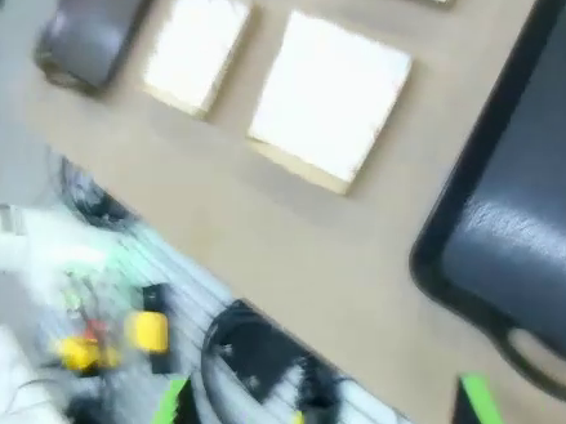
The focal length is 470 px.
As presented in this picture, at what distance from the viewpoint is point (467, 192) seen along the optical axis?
36.2cm

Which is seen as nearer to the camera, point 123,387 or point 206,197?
point 206,197

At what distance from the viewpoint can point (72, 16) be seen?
0.729m

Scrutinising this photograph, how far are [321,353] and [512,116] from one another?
0.275 metres

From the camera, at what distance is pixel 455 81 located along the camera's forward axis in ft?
1.251

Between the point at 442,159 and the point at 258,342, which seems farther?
the point at 258,342

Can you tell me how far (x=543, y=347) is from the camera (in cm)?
31.6

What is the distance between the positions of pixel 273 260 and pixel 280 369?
211mm

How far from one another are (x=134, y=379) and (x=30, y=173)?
1935 mm

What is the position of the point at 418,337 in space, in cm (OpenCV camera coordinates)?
(11.5, 10.6, 37.7)

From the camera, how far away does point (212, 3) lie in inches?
20.86

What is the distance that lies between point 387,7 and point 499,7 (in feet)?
0.361

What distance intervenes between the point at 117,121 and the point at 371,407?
51.1 cm

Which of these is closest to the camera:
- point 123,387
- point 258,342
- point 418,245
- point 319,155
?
point 418,245

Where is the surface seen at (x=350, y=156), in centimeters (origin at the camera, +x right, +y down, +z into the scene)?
(6.1, -5.2, 42.9)

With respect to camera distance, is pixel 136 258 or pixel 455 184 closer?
pixel 455 184

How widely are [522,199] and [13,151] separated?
2.777 meters

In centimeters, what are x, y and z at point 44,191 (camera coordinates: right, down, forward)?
(-120.5, -12.5, 216.0)

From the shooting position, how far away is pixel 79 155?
66.8cm

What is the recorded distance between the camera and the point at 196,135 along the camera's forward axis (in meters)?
0.537

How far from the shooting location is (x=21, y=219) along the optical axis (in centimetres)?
73.9

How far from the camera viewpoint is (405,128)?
1.322 ft

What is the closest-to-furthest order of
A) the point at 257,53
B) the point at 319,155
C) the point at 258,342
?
the point at 319,155
the point at 257,53
the point at 258,342
